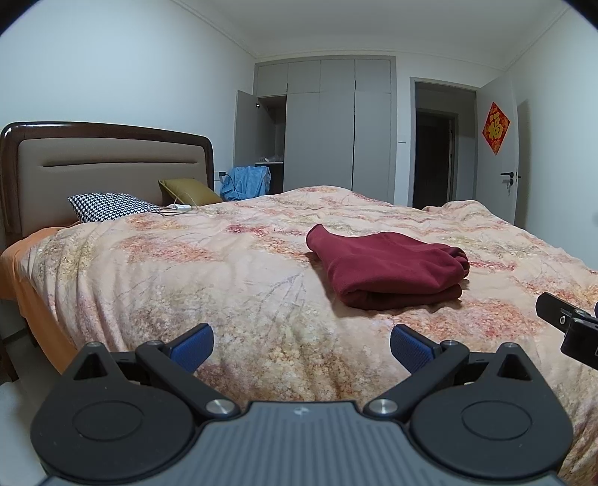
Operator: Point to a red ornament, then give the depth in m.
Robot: (496, 128), 2.1 metres
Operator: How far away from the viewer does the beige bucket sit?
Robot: I don't see the beige bucket anywhere in the frame.
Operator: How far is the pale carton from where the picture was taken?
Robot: I'd need a view that shows the pale carton, and this one doesn't.
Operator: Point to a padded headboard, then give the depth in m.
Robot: (105, 175), 1.3 metres
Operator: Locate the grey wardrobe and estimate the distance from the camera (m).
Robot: (328, 127), 3.0 metres
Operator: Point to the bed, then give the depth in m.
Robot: (224, 268), 0.4 metres
